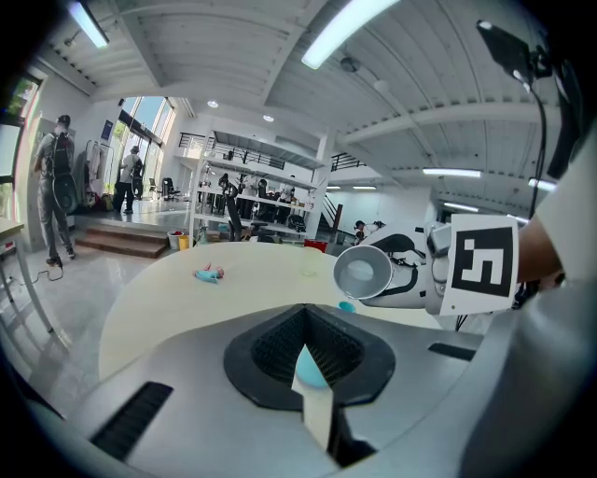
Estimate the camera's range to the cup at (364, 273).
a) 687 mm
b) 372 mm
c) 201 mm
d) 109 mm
c) 201 mm

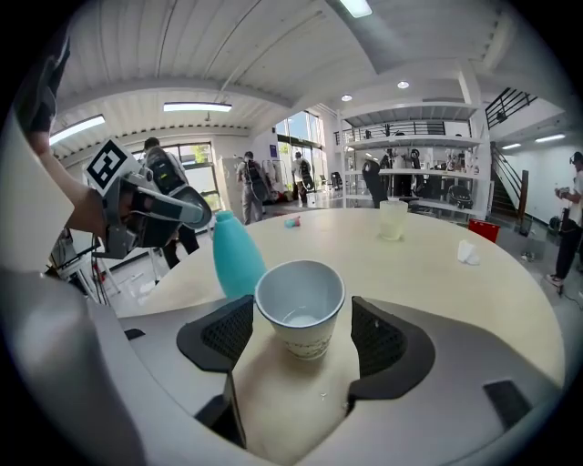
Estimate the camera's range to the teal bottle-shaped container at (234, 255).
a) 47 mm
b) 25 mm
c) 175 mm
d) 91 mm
c) 175 mm

